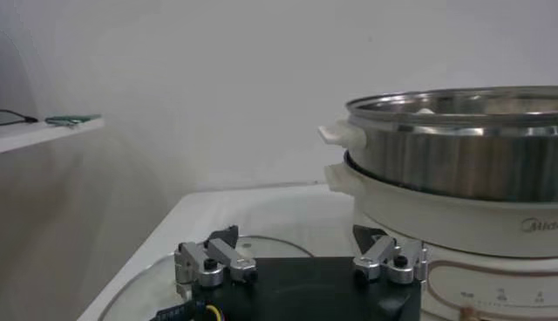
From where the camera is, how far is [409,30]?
0.610 metres

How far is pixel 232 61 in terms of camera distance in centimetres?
63.7

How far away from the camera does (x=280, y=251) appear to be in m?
0.440

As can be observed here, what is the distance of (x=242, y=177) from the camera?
719 mm

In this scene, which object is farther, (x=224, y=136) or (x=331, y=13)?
(x=224, y=136)

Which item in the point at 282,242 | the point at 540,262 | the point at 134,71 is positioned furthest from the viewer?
the point at 134,71

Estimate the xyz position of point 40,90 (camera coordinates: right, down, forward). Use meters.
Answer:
(-0.564, -0.170, 0.663)

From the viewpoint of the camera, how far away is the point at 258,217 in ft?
1.859

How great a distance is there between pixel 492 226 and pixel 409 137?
102mm

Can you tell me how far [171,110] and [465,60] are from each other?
67.4 cm

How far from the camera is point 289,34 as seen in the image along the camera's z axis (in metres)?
0.618

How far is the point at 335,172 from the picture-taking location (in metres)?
0.377

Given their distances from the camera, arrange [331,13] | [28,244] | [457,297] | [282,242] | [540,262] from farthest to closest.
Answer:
[28,244], [331,13], [282,242], [457,297], [540,262]

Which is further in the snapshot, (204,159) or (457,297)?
(204,159)

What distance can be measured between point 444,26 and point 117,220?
0.917 metres

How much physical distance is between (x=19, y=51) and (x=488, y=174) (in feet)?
2.947

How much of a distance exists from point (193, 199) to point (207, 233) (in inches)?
7.07

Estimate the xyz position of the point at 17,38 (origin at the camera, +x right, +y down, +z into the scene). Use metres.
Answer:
(-0.587, -0.275, 0.631)

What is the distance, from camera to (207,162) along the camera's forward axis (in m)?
0.708

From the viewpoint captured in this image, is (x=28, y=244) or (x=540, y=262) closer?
(x=540, y=262)

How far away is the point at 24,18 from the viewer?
24.34 inches

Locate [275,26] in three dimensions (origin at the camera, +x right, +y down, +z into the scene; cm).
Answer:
(-1.3, -29.3, 61.4)

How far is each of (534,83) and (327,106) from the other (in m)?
0.471
